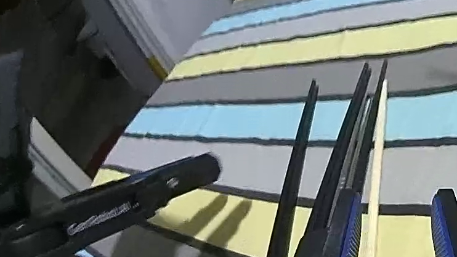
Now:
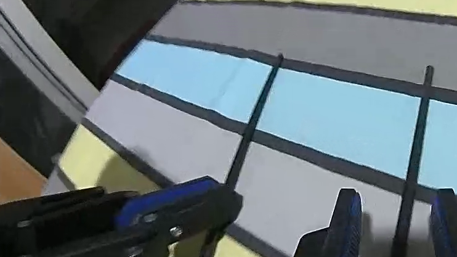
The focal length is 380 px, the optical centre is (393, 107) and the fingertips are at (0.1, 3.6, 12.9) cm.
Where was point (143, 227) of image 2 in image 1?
[144, 178]
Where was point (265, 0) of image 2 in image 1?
[223, 71]
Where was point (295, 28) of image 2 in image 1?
[244, 83]
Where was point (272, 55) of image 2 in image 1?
[231, 99]
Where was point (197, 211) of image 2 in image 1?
[192, 163]
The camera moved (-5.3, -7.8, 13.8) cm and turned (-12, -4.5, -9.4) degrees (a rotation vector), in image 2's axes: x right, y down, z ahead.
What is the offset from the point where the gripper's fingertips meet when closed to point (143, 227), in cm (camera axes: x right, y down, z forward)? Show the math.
Match in image 1: (144, 178)
Lens distortion: too large to triangulate
Depth ≈ 12.1 cm
Right of the camera ≈ -9.9 cm
Down from the camera ≈ 4.8 cm
From the fingertips = (right, down, depth) − fingertips = (-9.9, 4.8, 12.1) − (0.1, 3.6, 12.9) = (-10.0, 1.2, -0.8) cm
Between the fingers? no
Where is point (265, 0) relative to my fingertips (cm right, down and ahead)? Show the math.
Match in image 1: (223, 71)
Lens distortion: large, but it has little effect on this depth
Without the rotation = (223, 71) rotated by (12, 4.5, 9.4) degrees = (265, -35)
Disparity in y = -35 − 0 = -35 px
Pixels from centre = -35 − 107 = -142 px
Depth = (focal length × move down − pixels from centre × move ahead) ÷ disparity = (380 × (-7.8) − (-142) × 13.8) ÷ (-35) = (-2964 − (-1959.6)) ÷ (-35) = -1004.4 ÷ (-35) = 28.7 cm
Right of the camera ≈ -10.3 cm
Down from the camera ≈ -8.6 cm
From the fingertips = (right, down, depth) − fingertips = (-10.3, -8.6, 28.7) − (0.1, 3.6, 12.9) = (-10.4, -12.2, 15.8) cm
Between the fingers? no
